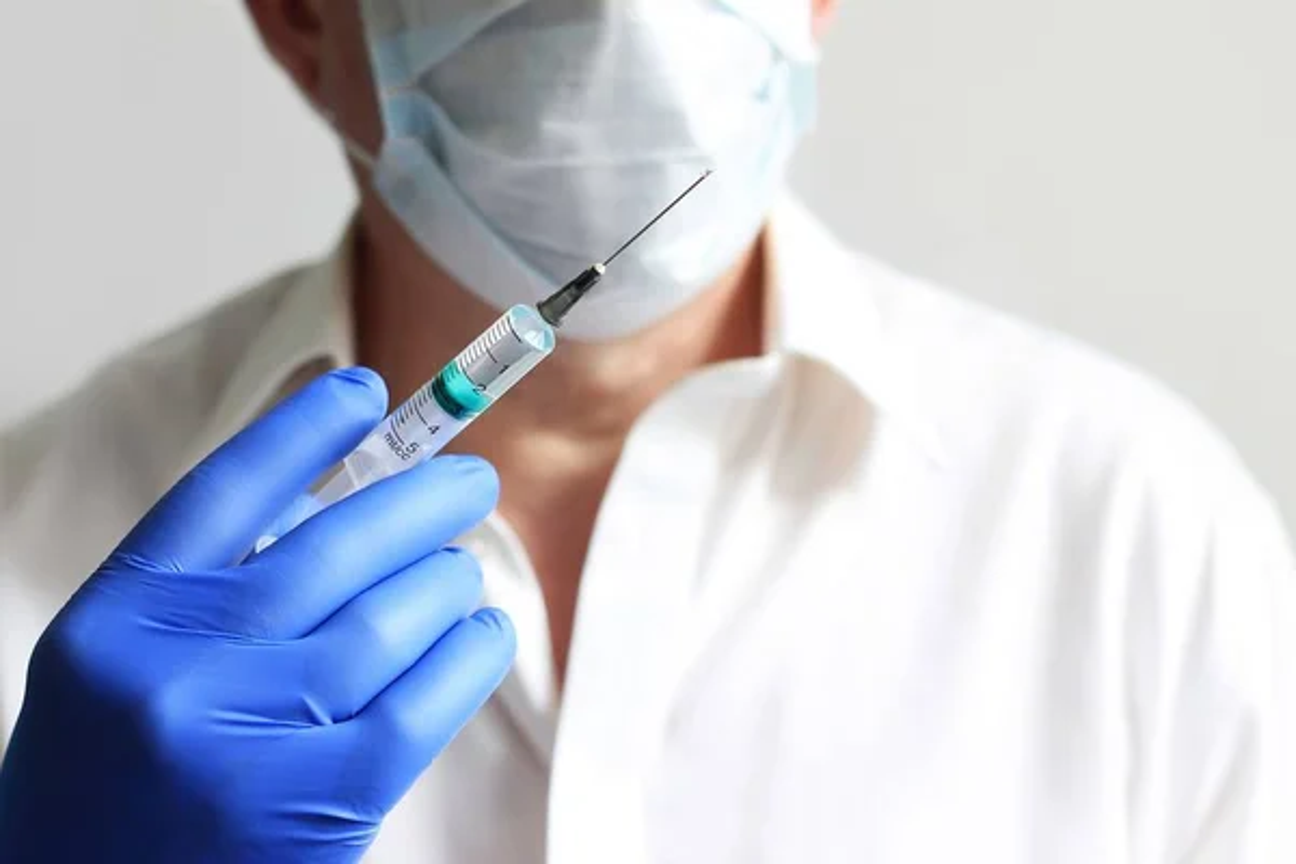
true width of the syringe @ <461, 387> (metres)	0.01
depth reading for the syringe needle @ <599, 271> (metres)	0.43
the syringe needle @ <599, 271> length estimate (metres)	0.04
